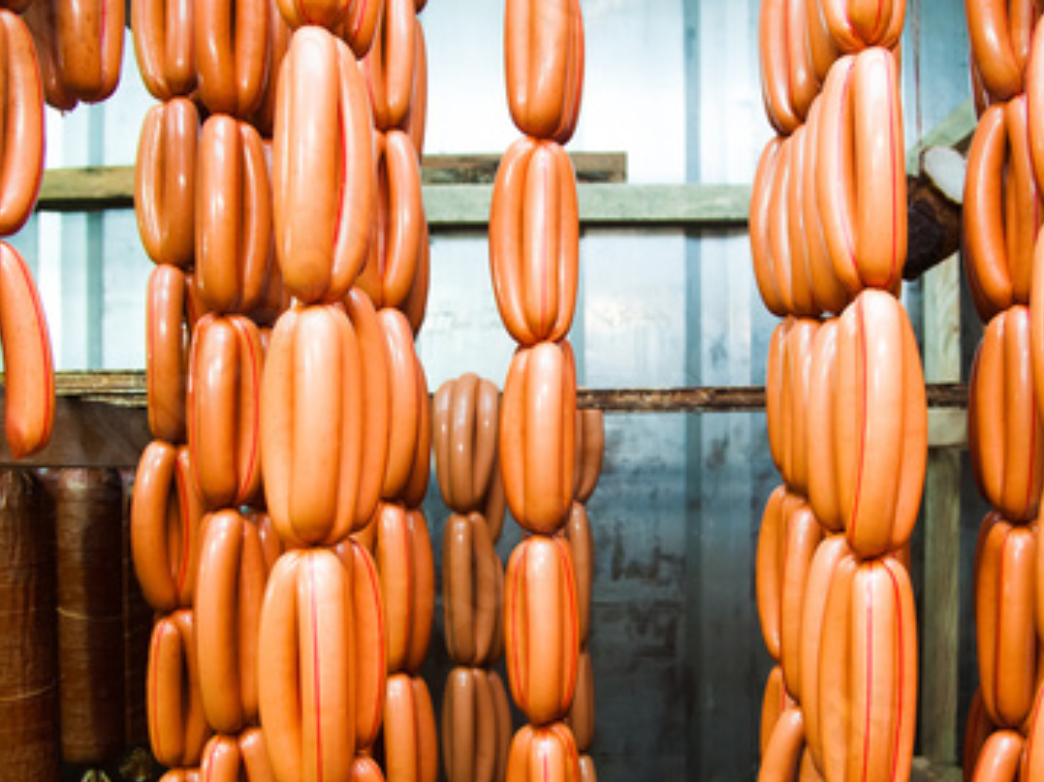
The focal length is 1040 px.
The image puts the dark brown sausage at pixel <15, 652> at a depth of 0.888 m.
The camera is separated from the chain of sausage at pixel <475, 658> by 0.844 m.
In this image, the depth of the orange sausage at pixel <321, 167> is roughly 0.535 m.
The spot at pixel <335, 103> and the chain of sausage at pixel <475, 658> sit about 0.456 m from each other.
Along the camera's viewing axis, the spot at pixel <335, 103> is 0.542 m out.
A straight line from the dark brown sausage at pixel <15, 652> to the orange sausage at pixel <321, 167> would be 0.595 m long.
The camera sees the spot at pixel <181, 204> at a depth of 0.722 m.
